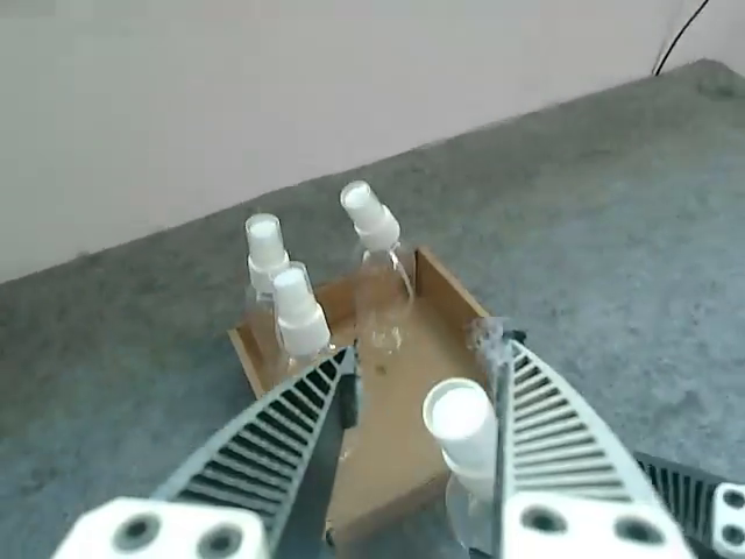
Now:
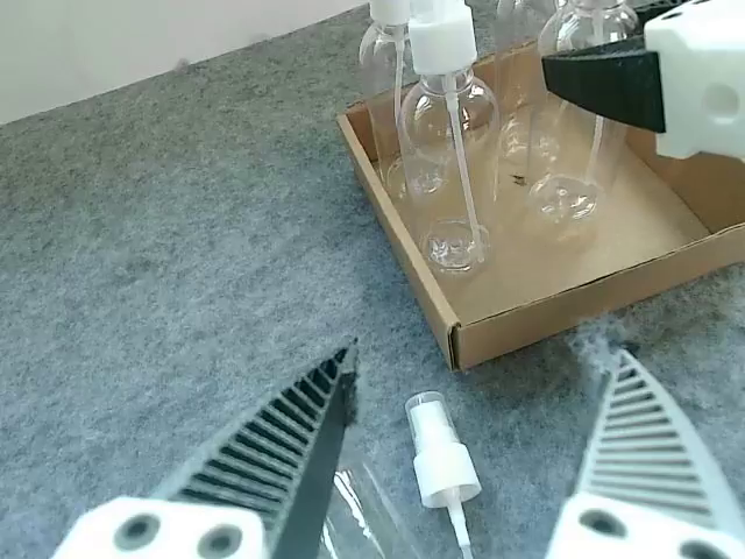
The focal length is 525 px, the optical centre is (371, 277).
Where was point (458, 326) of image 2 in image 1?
[331, 530]
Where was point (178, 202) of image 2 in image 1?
[84, 402]
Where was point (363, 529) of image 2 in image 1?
out of view
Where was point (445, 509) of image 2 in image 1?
out of view
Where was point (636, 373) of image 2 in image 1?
on the gripper
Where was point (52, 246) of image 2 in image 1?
out of view
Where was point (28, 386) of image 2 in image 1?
out of view
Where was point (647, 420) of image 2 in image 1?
on the gripper
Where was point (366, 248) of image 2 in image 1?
hidden
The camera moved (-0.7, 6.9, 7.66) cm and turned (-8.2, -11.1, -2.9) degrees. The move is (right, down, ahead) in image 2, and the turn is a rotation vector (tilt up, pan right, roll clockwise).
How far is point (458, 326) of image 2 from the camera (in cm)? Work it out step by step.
In image 1: (331, 530)
Lens distortion: small
Without the rotation = (331, 530) rotated by (8.2, 11.1, 2.9) degrees = (422, 443)
Disparity in y = 443 - 326 = 117 px
Pixels from centre = 443 - 277 = 166 px
Depth = (focal length · move down - pixels from centre · move ahead) / disparity = (525 · 6.9 - 166 · 7.66) / 117 = (3622.5 - 1271.56) / 117 = 2350.94 / 117 = 20.1 cm
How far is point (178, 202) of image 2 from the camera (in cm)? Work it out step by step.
In image 1: (84, 402)
Lens distortion: small
Without the rotation = (84, 402) rotated by (8.2, 11.1, 2.9) degrees = (206, 307)
Disparity in y = 307 - 202 = 105 px
Pixels from centre = 307 - 277 = 30 px
Depth = (focal length · move down - pixels from centre · move ahead) / disparity = (525 · 6.9 - 30 · 7.66) / 105 = (3622.5 - 229.8) / 105 = 3392.7 / 105 = 32.3 cm
